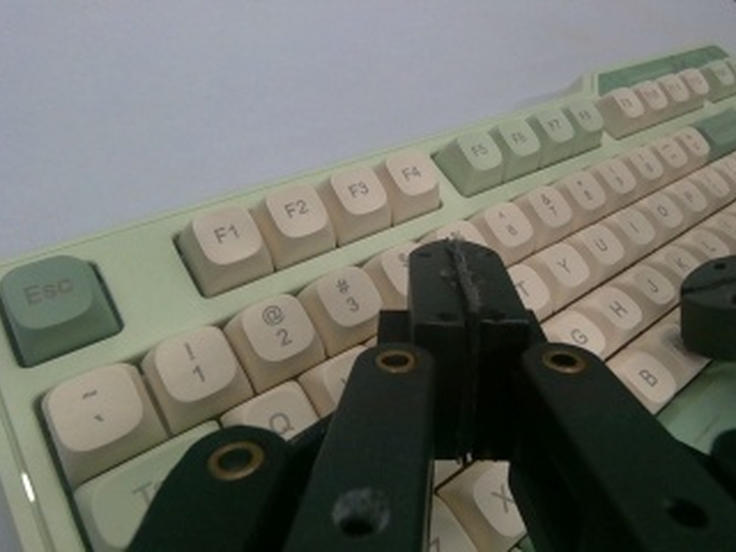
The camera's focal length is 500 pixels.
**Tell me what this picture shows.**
A black robotic gripper is held over a pale green keyboard with cream and green keys, resting on a plain light surface.

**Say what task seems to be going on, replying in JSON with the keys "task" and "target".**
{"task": "reaching toward or pressing keys with a closed gripper", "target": "keyboard"}

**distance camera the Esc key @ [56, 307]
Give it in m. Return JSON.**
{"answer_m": 0.104}

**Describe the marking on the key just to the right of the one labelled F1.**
It is marked with the grey characters F2.

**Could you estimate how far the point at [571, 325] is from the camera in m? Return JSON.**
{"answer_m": 0.135}

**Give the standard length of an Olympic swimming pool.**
50 metres

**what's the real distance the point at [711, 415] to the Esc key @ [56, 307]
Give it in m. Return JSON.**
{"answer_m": 0.160}

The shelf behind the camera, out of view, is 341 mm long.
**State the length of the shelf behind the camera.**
341 mm

